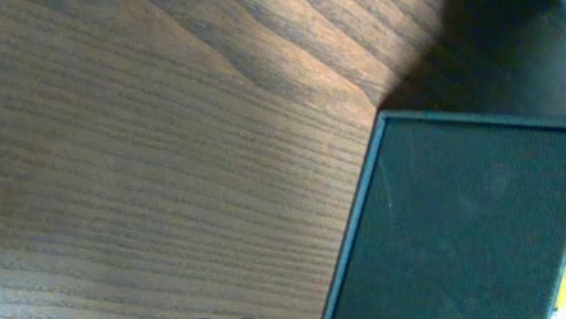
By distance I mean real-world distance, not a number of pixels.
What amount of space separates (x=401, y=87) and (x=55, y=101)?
145 millimetres

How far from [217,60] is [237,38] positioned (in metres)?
0.01

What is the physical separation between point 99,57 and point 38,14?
0.02 m

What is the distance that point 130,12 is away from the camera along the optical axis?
0.14 m

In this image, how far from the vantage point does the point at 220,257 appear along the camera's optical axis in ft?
0.58

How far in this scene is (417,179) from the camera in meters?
0.20

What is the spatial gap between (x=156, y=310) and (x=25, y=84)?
84mm

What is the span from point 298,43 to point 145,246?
91 millimetres

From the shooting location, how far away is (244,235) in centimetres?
18.1

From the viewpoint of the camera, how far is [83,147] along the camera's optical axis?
0.462 feet

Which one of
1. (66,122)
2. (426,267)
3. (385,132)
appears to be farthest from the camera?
(385,132)

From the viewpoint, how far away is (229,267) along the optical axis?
7.05 inches

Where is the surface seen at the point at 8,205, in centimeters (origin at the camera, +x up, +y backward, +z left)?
(-1.3, -13.0, 7.7)

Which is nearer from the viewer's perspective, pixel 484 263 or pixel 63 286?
pixel 63 286

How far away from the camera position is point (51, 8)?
0.13 metres

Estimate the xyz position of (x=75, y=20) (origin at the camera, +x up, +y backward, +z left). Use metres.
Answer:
(0.040, -0.135, 0.059)

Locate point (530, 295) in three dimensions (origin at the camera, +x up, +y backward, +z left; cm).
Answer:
(-4.1, -15.8, -7.4)

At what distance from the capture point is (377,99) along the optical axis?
214mm

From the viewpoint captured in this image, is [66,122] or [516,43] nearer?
[66,122]

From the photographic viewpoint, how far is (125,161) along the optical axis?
5.88 inches

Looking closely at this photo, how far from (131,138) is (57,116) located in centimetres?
2.3

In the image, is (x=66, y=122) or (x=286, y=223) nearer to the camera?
(x=66, y=122)

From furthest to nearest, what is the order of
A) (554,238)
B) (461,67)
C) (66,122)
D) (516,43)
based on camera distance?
(516,43) → (461,67) → (554,238) → (66,122)
